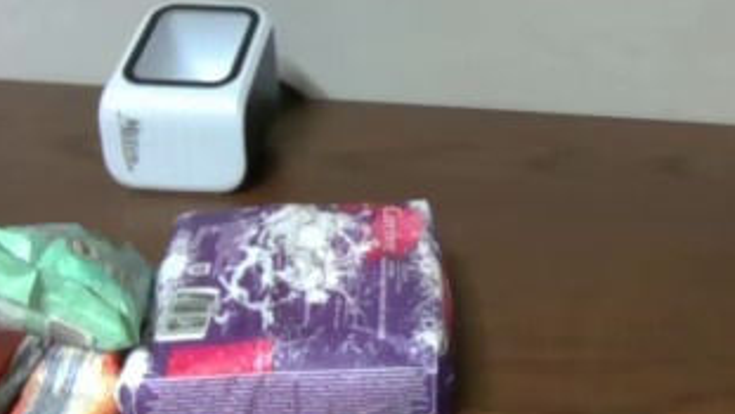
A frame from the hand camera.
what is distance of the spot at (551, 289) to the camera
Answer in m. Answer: roughly 0.395 m
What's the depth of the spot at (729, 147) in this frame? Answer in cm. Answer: roughly 53.1 cm
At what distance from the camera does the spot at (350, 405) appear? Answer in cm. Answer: roughly 28.1 cm
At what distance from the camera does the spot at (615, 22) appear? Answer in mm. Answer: roughly 550 mm
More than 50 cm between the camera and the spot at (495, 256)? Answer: no
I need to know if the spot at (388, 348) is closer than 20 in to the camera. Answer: yes
